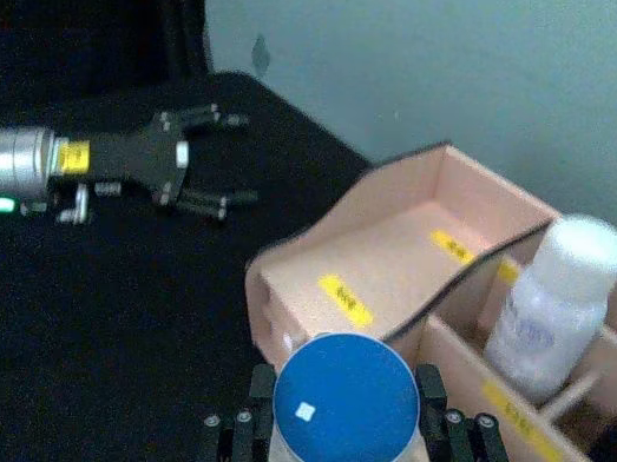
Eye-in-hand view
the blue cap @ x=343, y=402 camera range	15.0cm
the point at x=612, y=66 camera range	33.1cm
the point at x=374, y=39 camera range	53.9cm
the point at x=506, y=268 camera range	28.9cm
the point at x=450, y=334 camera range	26.9cm
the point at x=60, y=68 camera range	81.4cm
